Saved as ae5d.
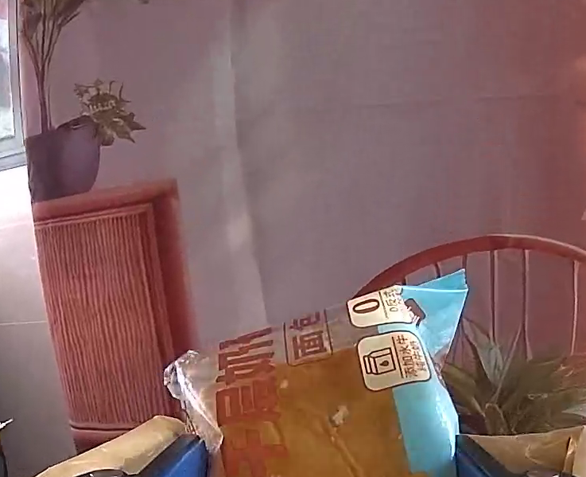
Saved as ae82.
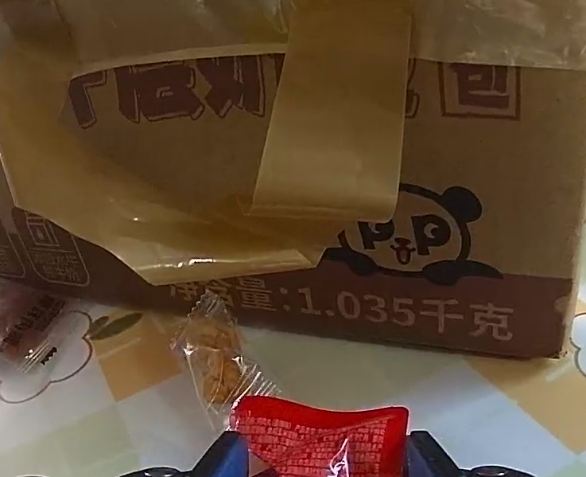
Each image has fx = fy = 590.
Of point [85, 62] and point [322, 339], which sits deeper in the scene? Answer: point [322, 339]
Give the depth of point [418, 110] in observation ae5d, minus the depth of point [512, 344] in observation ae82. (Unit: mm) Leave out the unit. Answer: 403
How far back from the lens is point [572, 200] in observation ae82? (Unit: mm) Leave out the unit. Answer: 147
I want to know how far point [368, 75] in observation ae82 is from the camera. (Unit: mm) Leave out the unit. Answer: 130
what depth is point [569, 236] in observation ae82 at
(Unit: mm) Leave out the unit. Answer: 153
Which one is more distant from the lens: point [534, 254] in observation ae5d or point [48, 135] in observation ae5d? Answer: point [48, 135] in observation ae5d
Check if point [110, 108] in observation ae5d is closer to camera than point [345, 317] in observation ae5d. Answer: no
